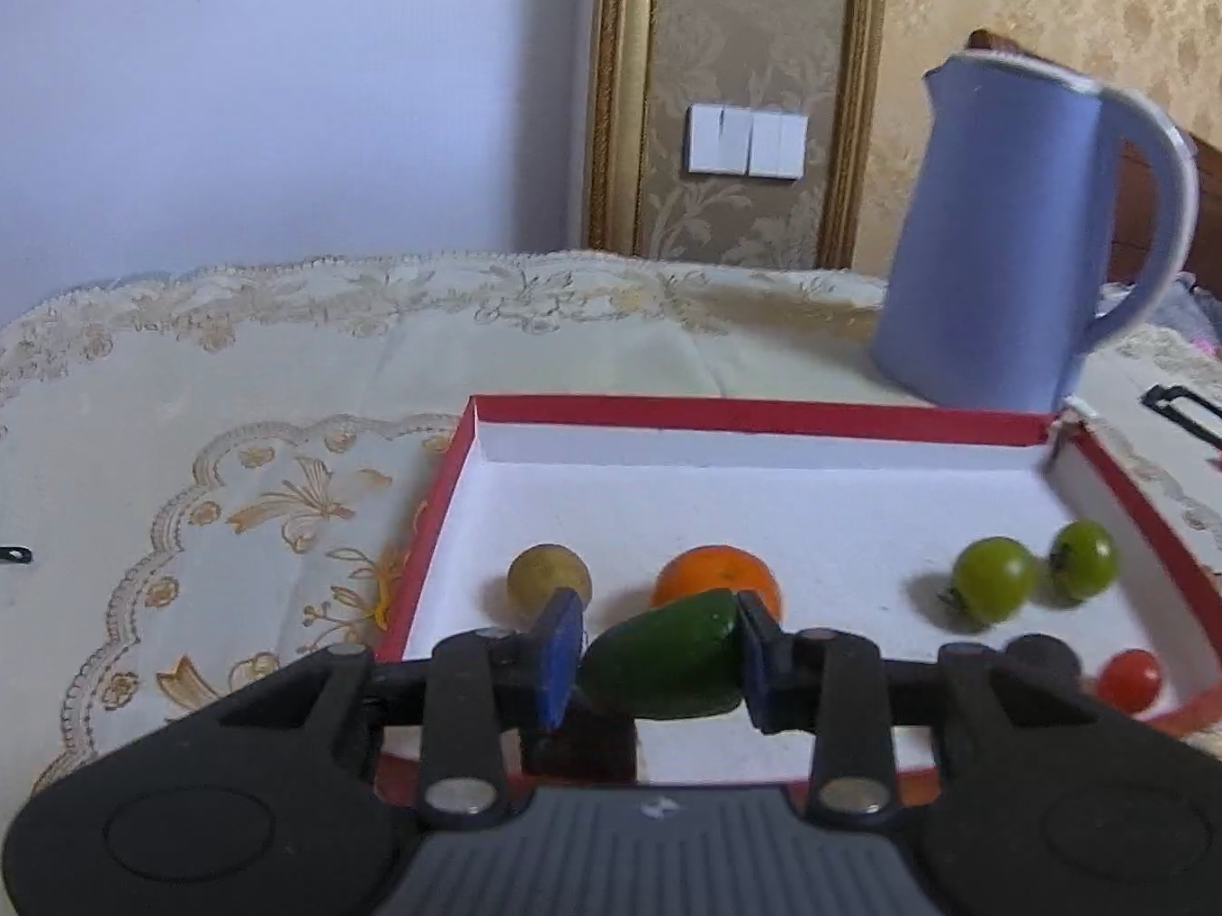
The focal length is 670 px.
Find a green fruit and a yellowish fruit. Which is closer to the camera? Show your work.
Green fruit: at (670, 661), depth ≈ 13.1 cm
Yellowish fruit: at (545, 569), depth ≈ 21.3 cm
Comparison: 13.1 < 21.3
Closer to the camera: green fruit
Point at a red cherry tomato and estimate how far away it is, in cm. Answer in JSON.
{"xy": [1130, 682], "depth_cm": 18.4}
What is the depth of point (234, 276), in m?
0.51
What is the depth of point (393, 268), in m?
0.54
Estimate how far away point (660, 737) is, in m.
0.19
